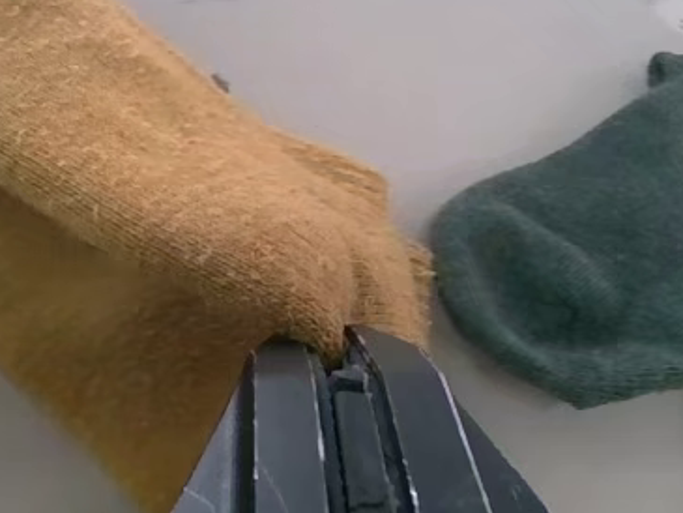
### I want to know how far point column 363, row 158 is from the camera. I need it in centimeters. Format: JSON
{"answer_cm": 21.7}

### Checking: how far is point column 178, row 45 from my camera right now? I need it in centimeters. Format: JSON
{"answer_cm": 21.6}

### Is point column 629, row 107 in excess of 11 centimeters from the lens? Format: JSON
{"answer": true}

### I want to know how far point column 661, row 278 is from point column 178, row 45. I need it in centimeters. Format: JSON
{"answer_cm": 14.8}

